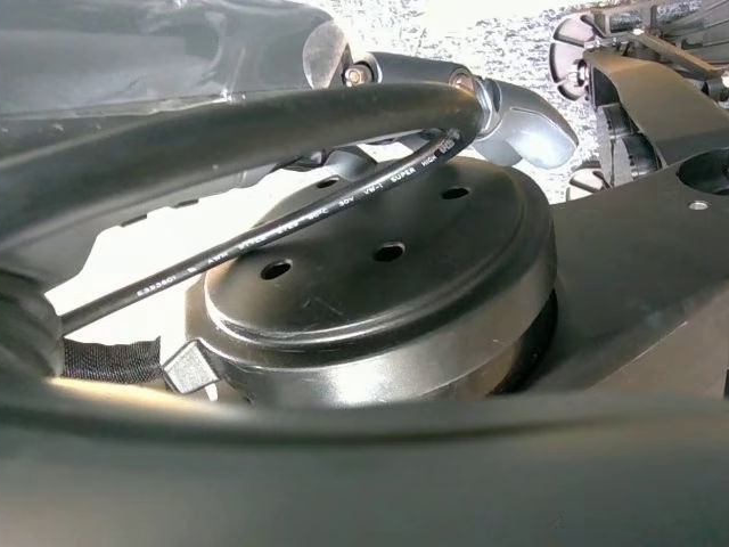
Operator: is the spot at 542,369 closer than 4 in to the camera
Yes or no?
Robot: No.
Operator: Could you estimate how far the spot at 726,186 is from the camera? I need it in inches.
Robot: ~8.8 in.
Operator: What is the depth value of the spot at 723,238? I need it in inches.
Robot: ~6.7 in.
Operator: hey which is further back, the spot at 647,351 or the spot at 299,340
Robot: The spot at 647,351.
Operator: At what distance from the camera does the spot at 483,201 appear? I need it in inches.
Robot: ~5.1 in.
